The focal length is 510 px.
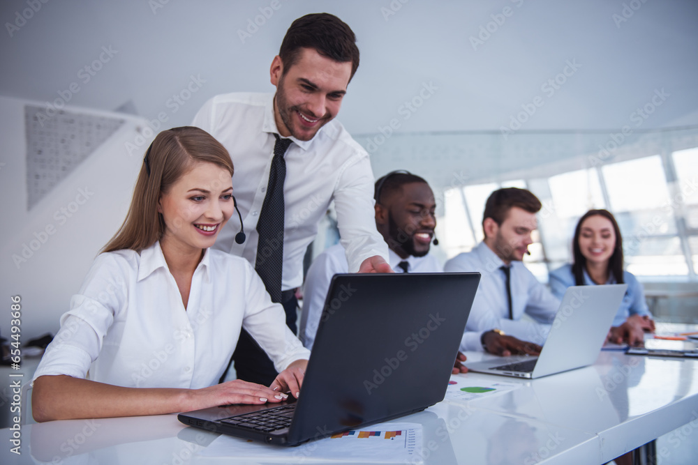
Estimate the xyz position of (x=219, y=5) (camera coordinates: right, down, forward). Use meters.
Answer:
(-0.85, -1.48, 3.35)

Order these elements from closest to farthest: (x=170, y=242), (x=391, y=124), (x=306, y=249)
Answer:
(x=170, y=242) < (x=306, y=249) < (x=391, y=124)

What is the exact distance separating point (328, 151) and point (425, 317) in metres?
1.08

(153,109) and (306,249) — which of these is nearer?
(306,249)

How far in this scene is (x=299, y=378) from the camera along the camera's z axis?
1.21 m

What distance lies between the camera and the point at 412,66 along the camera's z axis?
14.8 feet

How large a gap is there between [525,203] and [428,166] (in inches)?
108

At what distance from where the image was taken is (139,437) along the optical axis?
894 millimetres

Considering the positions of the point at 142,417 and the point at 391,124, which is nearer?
the point at 142,417

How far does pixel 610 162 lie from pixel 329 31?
4855mm

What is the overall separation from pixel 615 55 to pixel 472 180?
1.79 meters

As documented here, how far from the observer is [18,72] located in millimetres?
3652

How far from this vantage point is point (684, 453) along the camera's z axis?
94.2 inches

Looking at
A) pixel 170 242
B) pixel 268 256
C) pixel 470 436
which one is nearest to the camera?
pixel 470 436

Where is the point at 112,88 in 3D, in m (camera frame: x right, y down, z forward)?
(-1.87, -1.14, 4.04)

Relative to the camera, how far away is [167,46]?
3.61 metres

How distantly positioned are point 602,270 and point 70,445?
121 inches

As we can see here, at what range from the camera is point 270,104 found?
5.98 ft

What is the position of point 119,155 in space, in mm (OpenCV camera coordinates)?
(-1970, -666, 4402)

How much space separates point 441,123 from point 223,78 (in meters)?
2.49

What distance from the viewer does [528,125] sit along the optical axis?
558 cm

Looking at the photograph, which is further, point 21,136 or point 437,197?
point 437,197

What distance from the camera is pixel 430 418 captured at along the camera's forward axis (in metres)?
1.03
